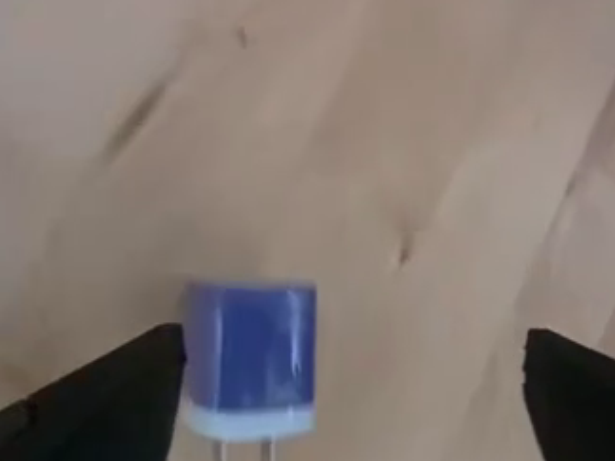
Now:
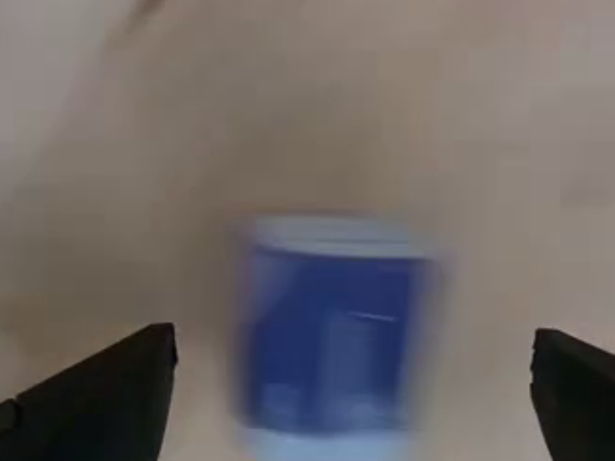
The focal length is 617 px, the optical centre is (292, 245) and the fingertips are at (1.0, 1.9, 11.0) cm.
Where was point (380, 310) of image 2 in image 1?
[284, 323]
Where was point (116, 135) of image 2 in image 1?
[95, 229]
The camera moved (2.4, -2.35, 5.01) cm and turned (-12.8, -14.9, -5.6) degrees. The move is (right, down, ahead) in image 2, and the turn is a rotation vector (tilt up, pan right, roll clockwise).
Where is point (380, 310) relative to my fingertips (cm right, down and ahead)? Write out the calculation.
In image 1: (284, 323)
Lens distortion: small
Corrected for the turn = (284, 323) rotated by (12.8, 14.9, 5.6) degrees = (447, 191)
Shift in y = 191 - 310 = -119 px
Pixels from centre = 191 - 245 = -54 px
Depth = (focal length · move down - pixels from centre · move ahead) / shift = (617 · (-2.35) - (-54) · 5.01) / (-119) = (-1449.95 - (-270.54)) / (-119) = -1179.41 / (-119) = 9.9 cm
Right of the camera = (x - centre x) · depth / focal length = (380 - 292) · 9.9 / 617 = 1.4 cm
Down from the camera = (y - centre y) · depth / focal length = (310 - 245) · 9.9 / 617 = 1.0 cm
Offset = (right, down, depth) - fingertips = (1.4, 1.0, 9.9) - (1.0, 1.9, 11.0) = (0.4, -0.9, -1.1) cm
Between the fingers? maybe
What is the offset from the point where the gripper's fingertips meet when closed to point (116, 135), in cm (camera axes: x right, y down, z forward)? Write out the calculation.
In image 1: (95, 229)
Lens distortion: small
Corrected for the turn = (95, 229) rotated by (12.8, 14.9, 5.6) degrees = (268, 80)
Shift in x = 268 - 116 = 152 px
Pixels from centre = 268 - 292 = -24 px
Depth = (focal length · move right - pixels from centre · move ahead) / shift = (617 · 2.4 - (-24) · 5.01) / 152 = (1480.8 - (-120.24)) / 152 = 1601.04 / 152 = 10.5 cm
Right of the camera = (x - centre x) · depth / focal length = (116 - 292) · 10.5 / 617 = -3.0 cm
Down from the camera = (y - centre y) · depth / focal length = (135 - 245) · 10.5 / 617 = -1.9 cm
Offset = (right, down, depth) - fingertips = (-3.0, -1.9, 10.5) - (1.0, 1.9, 11.0) = (-4.0, -3.8, -0.5) cm
Between the fingers? no
